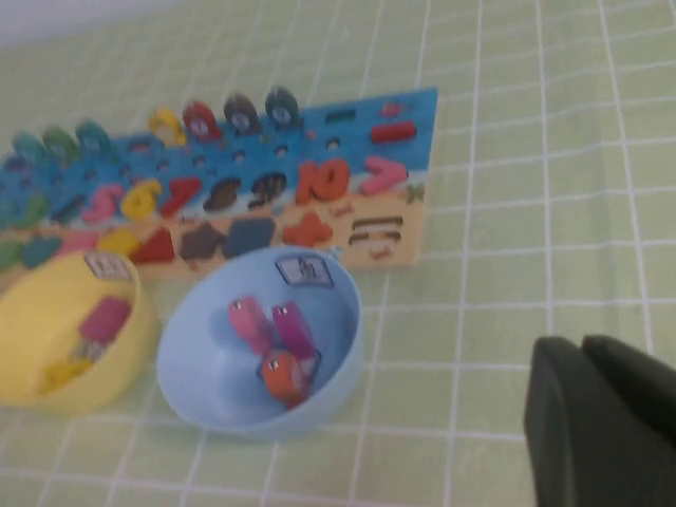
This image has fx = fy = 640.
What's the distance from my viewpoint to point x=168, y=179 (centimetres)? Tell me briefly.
About 54 centimetres from the camera.

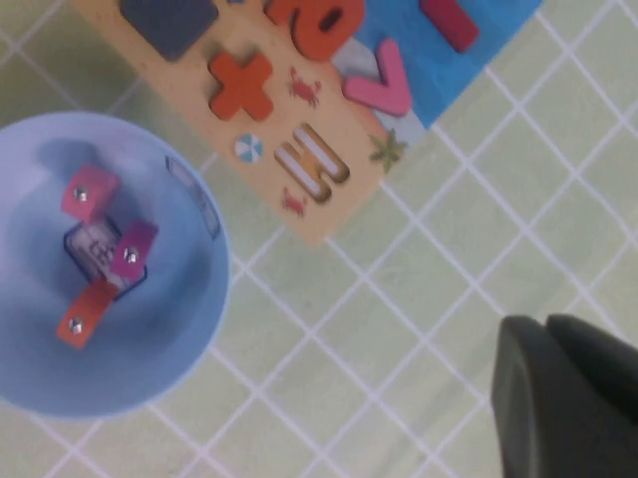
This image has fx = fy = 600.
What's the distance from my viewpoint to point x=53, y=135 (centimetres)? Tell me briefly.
About 26 centimetres from the camera.

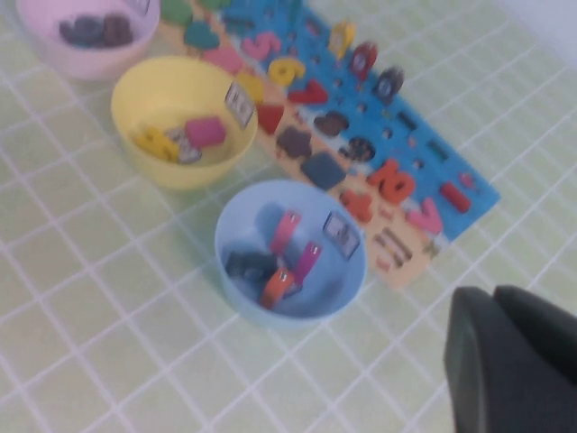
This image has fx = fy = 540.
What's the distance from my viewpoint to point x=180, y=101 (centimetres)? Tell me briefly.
About 50 centimetres from the camera.

